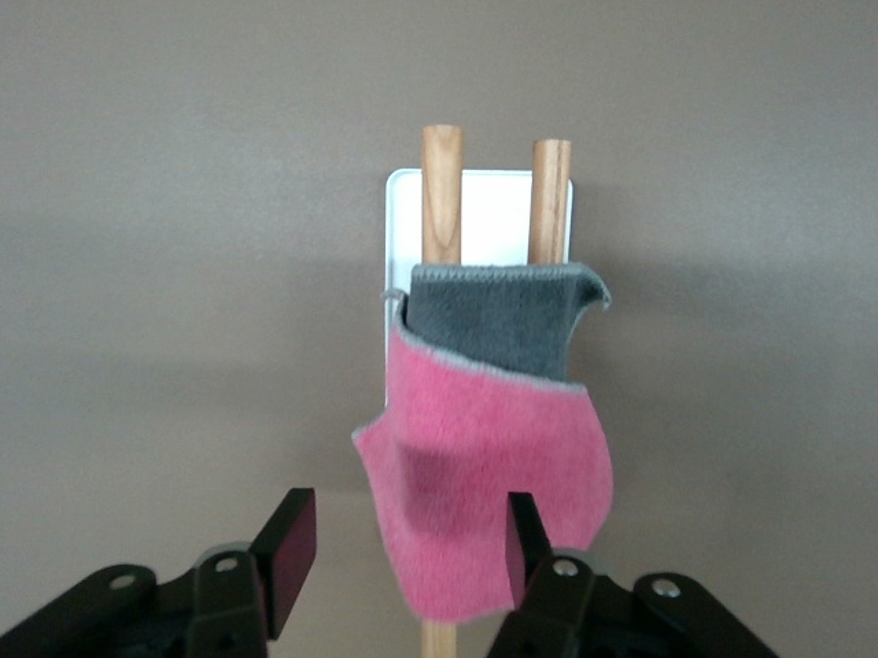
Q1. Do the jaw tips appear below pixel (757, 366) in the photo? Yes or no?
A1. Yes

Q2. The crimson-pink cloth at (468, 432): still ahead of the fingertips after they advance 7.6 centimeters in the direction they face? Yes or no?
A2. No

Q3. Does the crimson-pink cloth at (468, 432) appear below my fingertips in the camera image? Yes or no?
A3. No

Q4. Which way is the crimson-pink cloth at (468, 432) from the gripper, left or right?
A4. right

